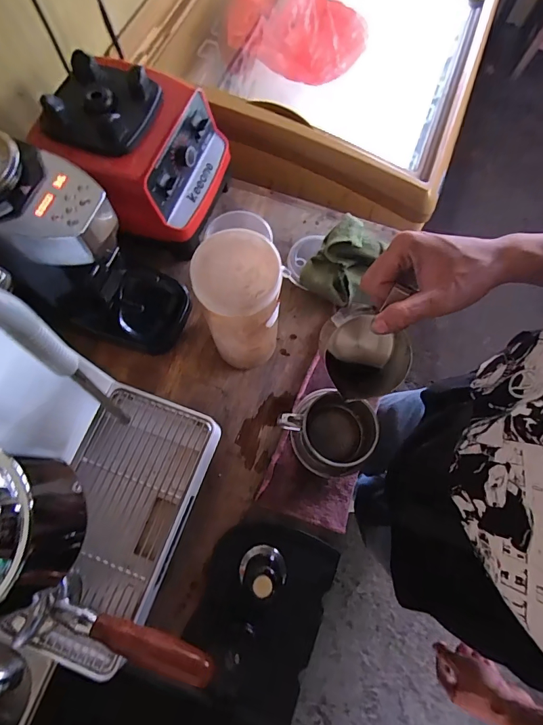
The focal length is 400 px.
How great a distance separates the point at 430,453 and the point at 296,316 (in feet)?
0.907

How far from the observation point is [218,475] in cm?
53.8

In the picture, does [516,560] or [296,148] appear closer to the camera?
[516,560]

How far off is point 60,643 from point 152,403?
0.266m

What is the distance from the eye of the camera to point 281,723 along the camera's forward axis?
0.446m

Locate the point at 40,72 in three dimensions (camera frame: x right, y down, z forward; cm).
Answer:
(-33.6, -42.1, 58.3)

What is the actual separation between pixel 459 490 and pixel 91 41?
2.628ft

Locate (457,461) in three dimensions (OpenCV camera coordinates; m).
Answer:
(0.151, 0.080, 0.326)

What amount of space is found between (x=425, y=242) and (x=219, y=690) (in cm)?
50.6

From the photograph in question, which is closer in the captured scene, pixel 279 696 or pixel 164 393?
pixel 279 696

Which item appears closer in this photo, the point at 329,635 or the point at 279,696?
the point at 279,696

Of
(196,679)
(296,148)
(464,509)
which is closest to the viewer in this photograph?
(464,509)

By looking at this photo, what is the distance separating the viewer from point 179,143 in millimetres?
519

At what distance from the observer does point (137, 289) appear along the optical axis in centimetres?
56.1

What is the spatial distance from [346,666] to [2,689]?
103.4 centimetres

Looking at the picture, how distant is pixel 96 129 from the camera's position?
48.7cm

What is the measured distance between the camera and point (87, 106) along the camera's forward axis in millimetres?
486

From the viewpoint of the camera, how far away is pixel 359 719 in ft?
3.457

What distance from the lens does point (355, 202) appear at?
751 millimetres

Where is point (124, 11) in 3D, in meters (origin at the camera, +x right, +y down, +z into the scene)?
(-0.420, -1.000, 1.145)

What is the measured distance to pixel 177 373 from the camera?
585mm

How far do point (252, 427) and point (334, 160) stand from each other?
48.2 cm

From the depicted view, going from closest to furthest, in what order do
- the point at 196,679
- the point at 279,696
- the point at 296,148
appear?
the point at 196,679 < the point at 279,696 < the point at 296,148
